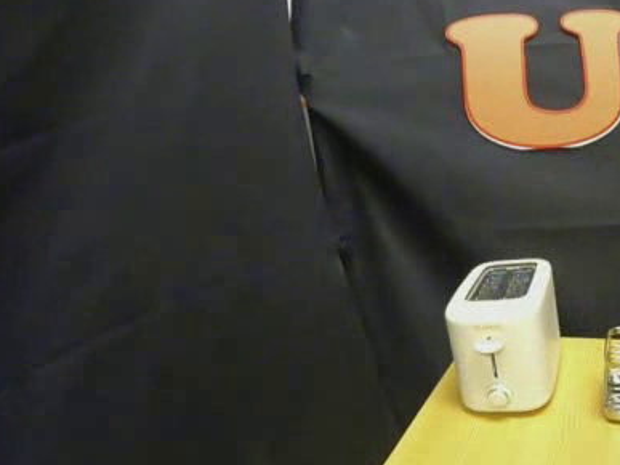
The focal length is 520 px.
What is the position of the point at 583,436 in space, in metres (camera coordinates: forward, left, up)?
(0.442, -0.283, -0.245)

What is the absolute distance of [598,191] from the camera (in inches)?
27.80

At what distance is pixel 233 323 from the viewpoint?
746 millimetres

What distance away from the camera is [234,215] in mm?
764

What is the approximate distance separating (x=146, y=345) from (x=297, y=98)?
1.571 feet

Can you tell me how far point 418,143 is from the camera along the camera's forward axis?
0.814 m

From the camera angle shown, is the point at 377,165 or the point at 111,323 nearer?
the point at 111,323

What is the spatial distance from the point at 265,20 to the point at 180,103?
0.740 feet

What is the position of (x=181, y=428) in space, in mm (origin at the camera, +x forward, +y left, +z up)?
(667, 201, -284)

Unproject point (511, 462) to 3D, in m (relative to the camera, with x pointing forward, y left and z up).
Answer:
(0.441, -0.195, -0.266)

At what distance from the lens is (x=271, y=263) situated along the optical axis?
0.797m

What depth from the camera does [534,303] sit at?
50.9 cm

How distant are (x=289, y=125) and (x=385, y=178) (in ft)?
0.628

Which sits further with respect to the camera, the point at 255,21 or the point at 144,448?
the point at 255,21

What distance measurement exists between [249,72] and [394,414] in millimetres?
753

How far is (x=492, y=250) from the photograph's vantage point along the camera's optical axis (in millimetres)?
785

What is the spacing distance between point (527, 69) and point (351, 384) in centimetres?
67.1

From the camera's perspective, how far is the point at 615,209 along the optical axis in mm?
695

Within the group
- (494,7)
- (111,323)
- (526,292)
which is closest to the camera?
(526,292)

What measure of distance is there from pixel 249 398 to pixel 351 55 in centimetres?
63.3

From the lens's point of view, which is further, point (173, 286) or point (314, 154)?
point (314, 154)

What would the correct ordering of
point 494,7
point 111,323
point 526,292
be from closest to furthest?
1. point 526,292
2. point 111,323
3. point 494,7

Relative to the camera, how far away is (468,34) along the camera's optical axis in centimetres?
77.5
